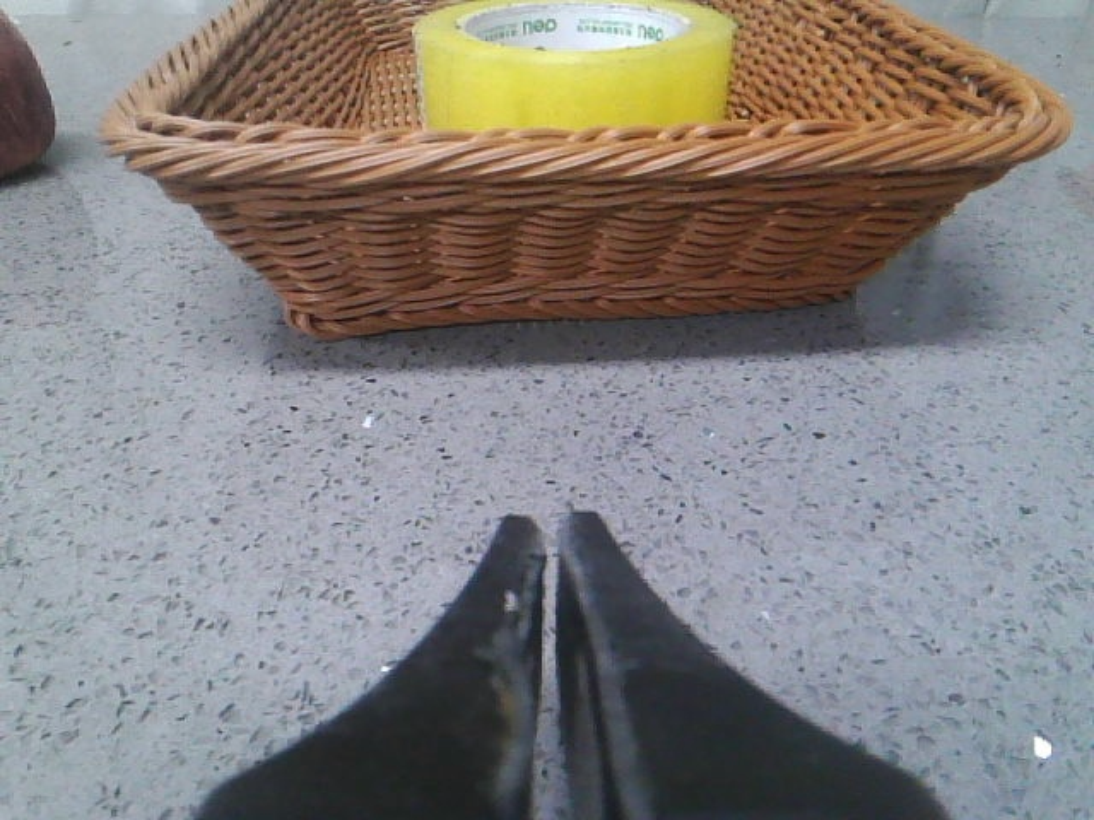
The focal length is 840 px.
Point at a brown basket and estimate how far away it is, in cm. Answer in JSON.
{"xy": [770, 240], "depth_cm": 22.5}
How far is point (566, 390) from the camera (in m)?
0.227
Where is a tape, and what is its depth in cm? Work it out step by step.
Pixel: (503, 64)
Endpoints: (417, 64), (730, 64)
Apparent span = 730 − 417 = 313 px
True span ≈ 10.3 cm
Depth = focal length × true span / apparent span = 840 × 10.3 / 313 = 27.6 cm
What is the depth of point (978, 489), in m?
0.195
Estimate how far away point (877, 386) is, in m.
0.229
